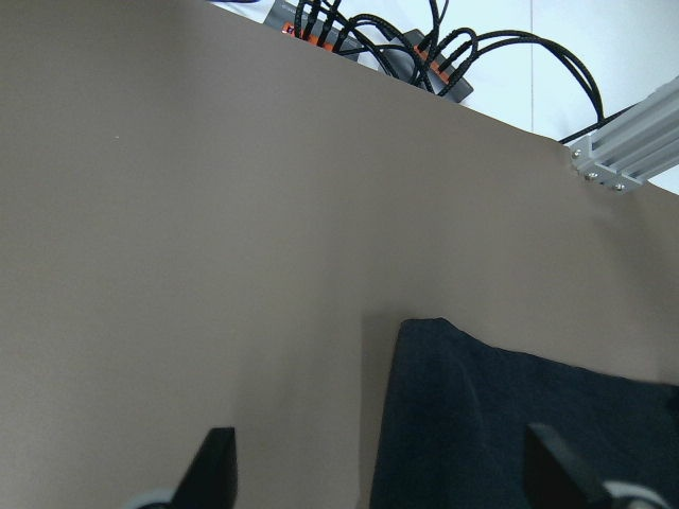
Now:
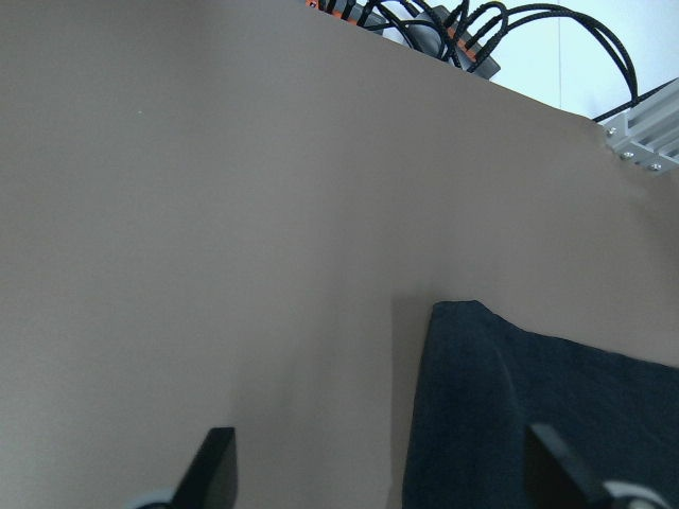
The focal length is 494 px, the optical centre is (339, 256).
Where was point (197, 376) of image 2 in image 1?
[170, 394]
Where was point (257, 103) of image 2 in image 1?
[232, 127]
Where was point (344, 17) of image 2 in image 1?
[320, 43]
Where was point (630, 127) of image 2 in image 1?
[594, 149]
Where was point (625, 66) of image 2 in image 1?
[591, 90]
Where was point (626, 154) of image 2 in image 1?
[591, 174]
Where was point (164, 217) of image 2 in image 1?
[140, 239]
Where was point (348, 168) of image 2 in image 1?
[321, 189]
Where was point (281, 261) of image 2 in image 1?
[254, 280]
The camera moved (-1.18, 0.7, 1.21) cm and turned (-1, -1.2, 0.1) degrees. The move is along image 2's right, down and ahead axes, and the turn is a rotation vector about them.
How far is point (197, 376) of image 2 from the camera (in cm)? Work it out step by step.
Same point in image 1: (170, 394)
Lens distortion: small
Without the rotation = (170, 394) rotated by (1, 1.2, -0.1) degrees = (182, 384)
Disparity in x = 182 − 197 = -15 px
Pixels from centre = 182 − 339 = -157 px
Depth = (focal length × move right − pixels from centre × move ahead) ÷ disparity = (494 × (-1.18) − (-157) × 1.21) ÷ (-15) = (-582.92 − (-189.97)) ÷ (-15) = -392.95 ÷ (-15) = 26.2 cm
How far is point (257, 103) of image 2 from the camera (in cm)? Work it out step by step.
Same point in image 1: (232, 127)
Lens distortion: small
Without the rotation = (232, 127) rotated by (1, 1.2, -0.1) degrees = (242, 119)
Disparity in y = 119 − 103 = 16 px
Pixels from centre = 119 − 256 = -137 px
Depth = (focal length × move down − pixels from centre × move ahead) ÷ disparity = (494 × 0.7 − (-137) × 1.21) ÷ 16 = (345.8 − (-165.77)) ÷ 16 = 511.57 ÷ 16 = 32.0 cm
